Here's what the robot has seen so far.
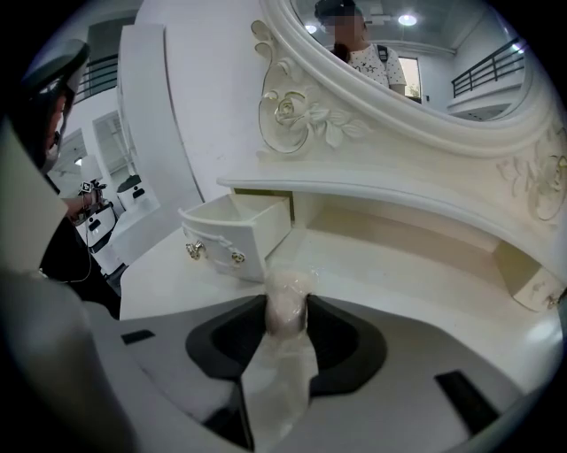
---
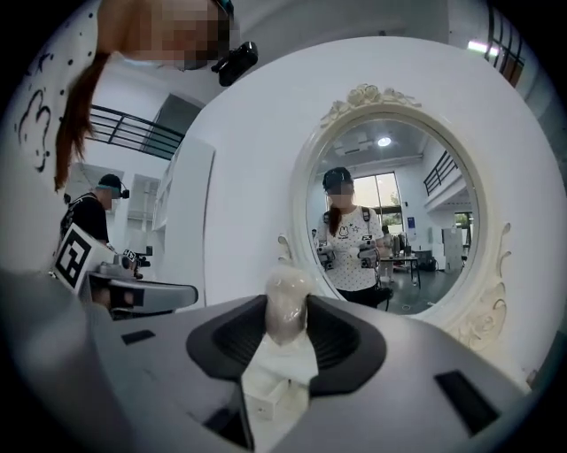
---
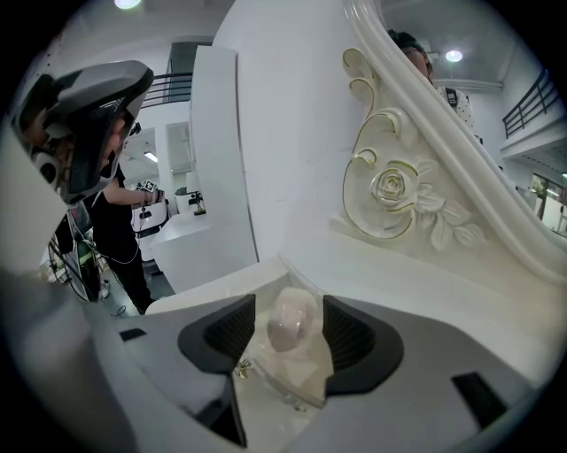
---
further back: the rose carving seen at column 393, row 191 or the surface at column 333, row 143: the surface at column 333, row 143
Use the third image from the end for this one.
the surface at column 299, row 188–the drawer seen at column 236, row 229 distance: 8 centimeters
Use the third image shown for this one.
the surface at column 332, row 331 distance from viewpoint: 8 centimeters
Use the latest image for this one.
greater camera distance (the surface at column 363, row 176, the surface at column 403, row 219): the surface at column 363, row 176
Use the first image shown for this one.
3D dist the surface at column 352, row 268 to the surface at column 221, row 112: 54 centimeters
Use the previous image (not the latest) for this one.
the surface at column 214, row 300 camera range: 70 centimeters
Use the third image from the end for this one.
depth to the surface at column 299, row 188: 15 centimeters
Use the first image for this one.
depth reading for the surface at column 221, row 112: 32 centimeters
